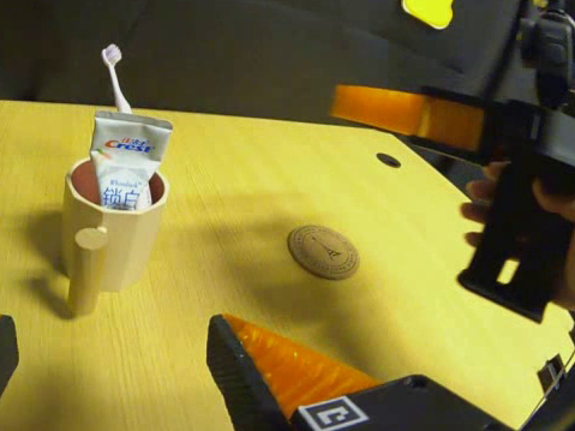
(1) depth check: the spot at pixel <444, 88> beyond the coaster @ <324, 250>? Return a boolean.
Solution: true
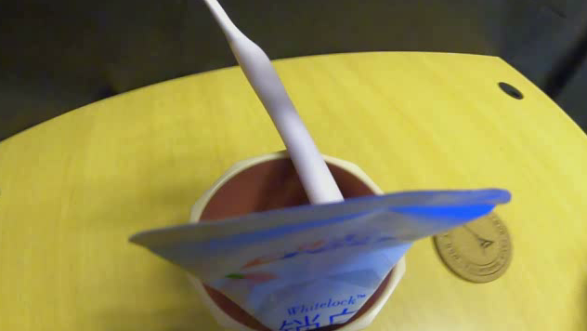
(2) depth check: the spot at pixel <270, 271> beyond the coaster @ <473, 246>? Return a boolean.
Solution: false
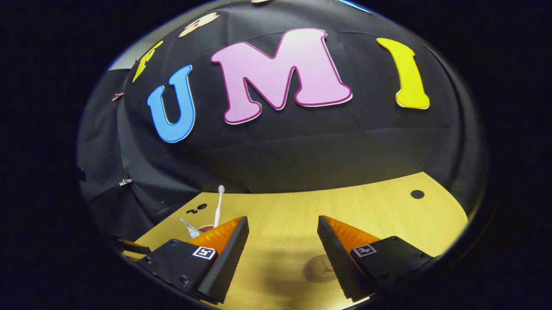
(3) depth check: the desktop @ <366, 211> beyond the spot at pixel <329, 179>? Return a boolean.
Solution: false
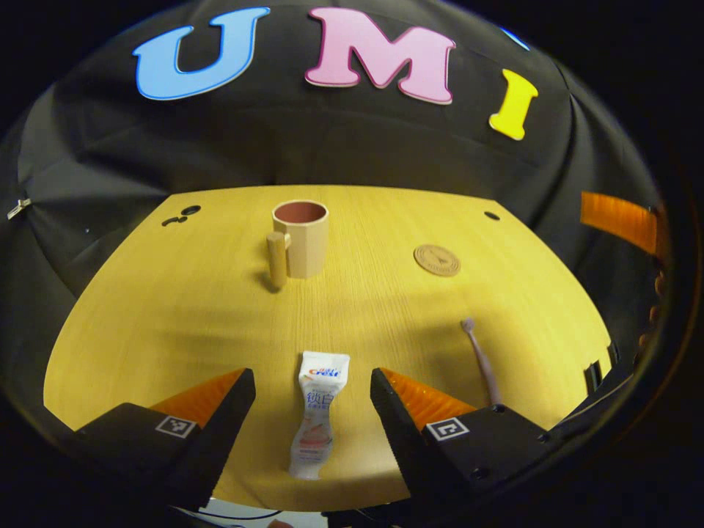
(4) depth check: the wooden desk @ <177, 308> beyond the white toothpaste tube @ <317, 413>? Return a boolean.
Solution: true
